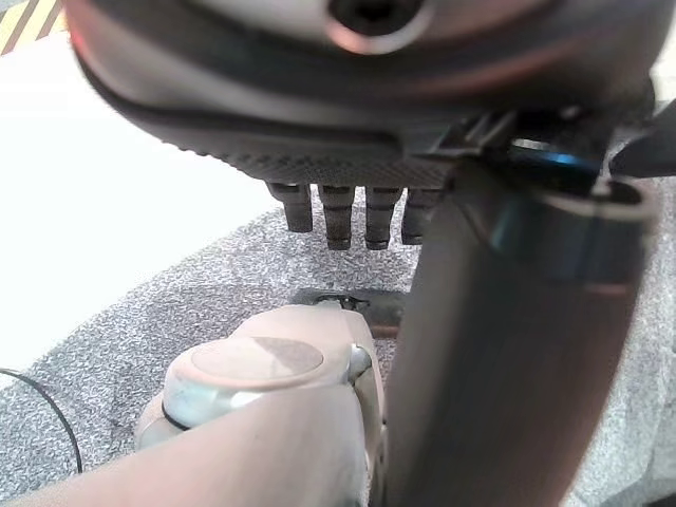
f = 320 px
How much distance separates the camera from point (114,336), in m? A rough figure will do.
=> Roughly 0.44 meters
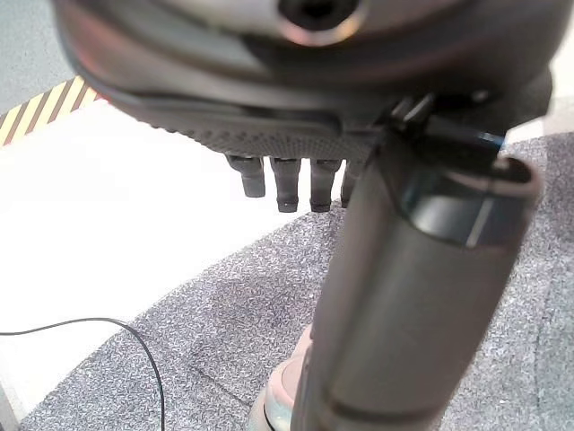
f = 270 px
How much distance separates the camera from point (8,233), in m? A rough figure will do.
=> Roughly 0.55 meters
